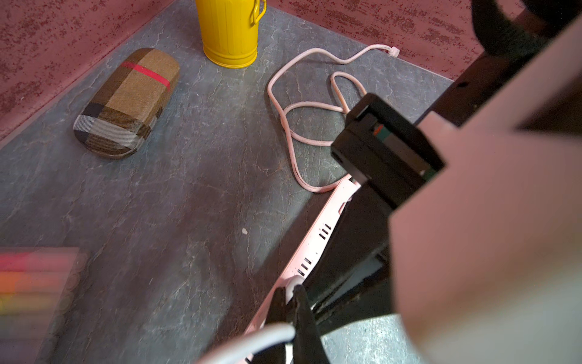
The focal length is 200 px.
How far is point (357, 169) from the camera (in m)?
0.084
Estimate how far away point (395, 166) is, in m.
0.080
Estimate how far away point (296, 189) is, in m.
0.272
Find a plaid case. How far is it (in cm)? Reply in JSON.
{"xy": [114, 125], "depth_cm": 22.6}
